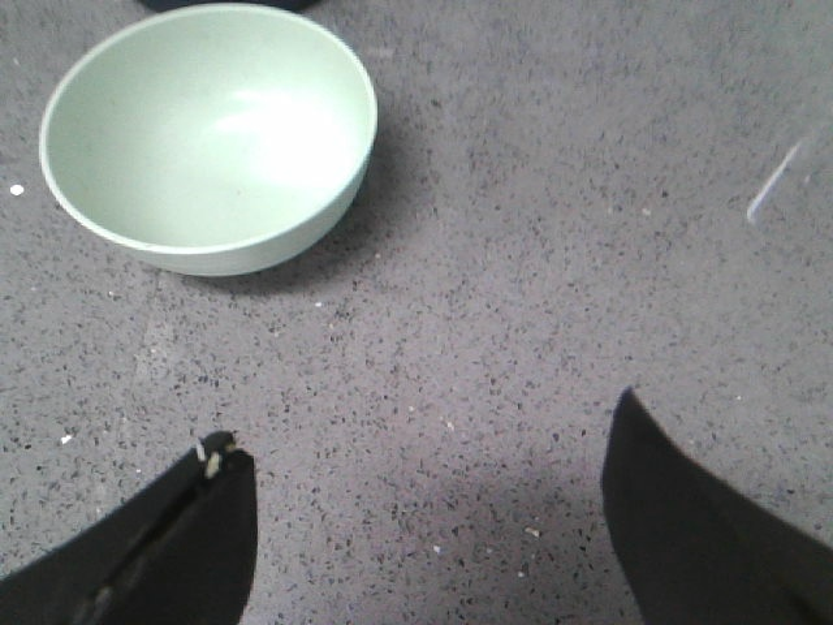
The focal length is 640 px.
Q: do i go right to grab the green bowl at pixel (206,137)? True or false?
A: false
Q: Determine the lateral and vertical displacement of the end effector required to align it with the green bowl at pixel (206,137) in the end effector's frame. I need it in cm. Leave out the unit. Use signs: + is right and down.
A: (-10.4, -3.4)
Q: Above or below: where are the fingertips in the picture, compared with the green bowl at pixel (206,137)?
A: below
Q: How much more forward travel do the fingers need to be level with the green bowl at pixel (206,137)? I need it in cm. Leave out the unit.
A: 22.9
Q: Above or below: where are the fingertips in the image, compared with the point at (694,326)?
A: below
